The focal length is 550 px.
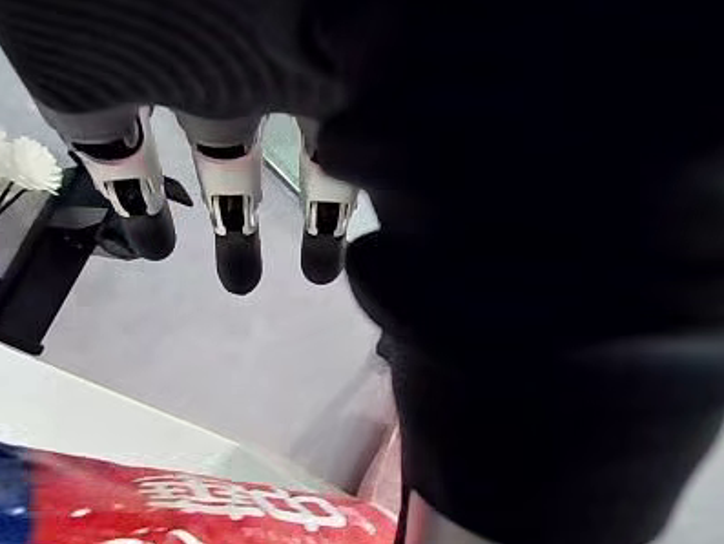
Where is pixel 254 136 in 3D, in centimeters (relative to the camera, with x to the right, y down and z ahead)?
(-2.6, -3.1, 13.4)

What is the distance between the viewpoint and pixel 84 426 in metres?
0.386

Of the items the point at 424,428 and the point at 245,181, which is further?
the point at 245,181

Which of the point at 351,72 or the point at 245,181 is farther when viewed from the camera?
the point at 245,181

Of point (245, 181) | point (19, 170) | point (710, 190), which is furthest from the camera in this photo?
point (19, 170)

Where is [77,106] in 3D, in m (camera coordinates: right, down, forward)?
(-0.045, -0.026, 0.087)

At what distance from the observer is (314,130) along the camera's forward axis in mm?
91

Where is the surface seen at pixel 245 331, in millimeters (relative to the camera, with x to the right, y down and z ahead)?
(-139, 71, 634)

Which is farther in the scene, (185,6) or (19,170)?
(19,170)

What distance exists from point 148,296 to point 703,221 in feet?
1.789

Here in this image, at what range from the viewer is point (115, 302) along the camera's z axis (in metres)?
0.506

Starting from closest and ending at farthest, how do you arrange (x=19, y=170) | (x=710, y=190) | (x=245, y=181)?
(x=710, y=190) → (x=245, y=181) → (x=19, y=170)

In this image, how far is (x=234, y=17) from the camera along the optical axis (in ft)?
0.203

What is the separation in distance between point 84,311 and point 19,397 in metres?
0.144

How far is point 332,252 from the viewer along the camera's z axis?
0.183m

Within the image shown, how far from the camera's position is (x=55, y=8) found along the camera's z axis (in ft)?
0.218

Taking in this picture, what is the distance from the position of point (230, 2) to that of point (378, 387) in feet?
2.648

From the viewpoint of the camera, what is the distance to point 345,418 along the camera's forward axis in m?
0.787

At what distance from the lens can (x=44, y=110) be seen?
0.095m

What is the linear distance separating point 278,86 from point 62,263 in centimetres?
37.7

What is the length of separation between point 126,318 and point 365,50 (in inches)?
20.59

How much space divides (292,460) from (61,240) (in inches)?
17.56

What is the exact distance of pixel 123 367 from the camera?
515mm
